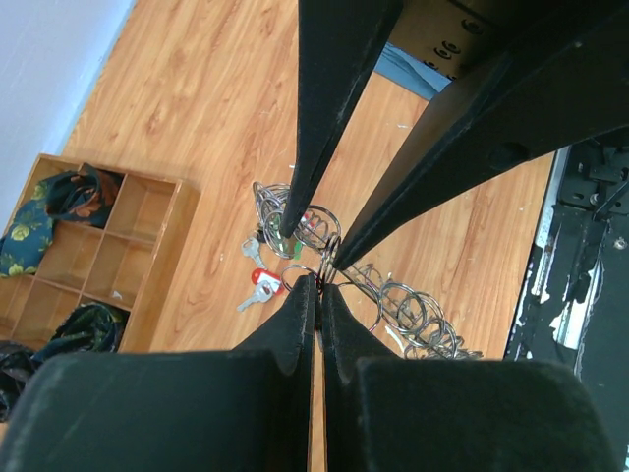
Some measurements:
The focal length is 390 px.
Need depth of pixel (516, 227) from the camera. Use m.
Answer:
The depth is 0.425 m.
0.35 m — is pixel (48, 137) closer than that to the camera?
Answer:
no
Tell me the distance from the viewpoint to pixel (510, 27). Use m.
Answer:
It's roughly 0.085 m from the lens.
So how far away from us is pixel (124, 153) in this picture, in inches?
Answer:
That's 23.2 in.
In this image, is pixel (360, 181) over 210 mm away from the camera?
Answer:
yes
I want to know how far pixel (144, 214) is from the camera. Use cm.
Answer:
I'd say 54.6 cm.
